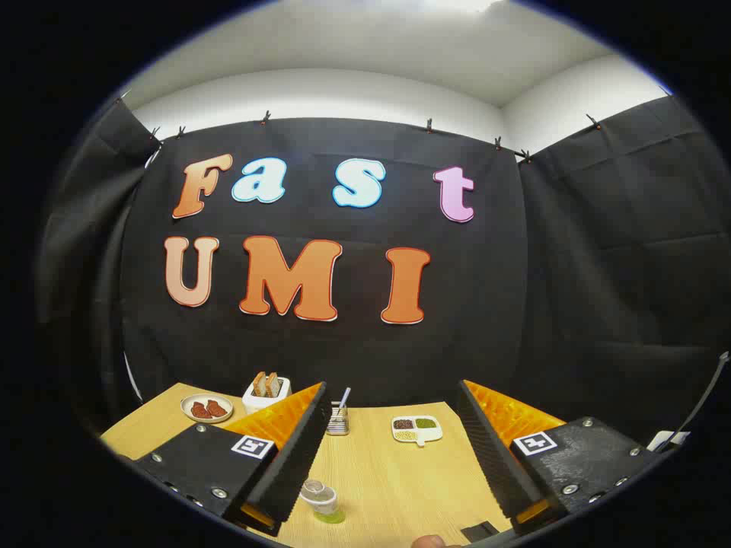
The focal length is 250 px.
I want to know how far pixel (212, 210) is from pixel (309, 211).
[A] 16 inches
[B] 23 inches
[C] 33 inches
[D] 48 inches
[A] 16 inches

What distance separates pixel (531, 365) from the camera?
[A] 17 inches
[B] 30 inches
[B] 30 inches

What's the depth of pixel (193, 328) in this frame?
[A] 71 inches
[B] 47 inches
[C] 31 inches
[C] 31 inches

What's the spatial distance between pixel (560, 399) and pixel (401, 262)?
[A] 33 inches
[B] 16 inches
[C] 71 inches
[A] 33 inches

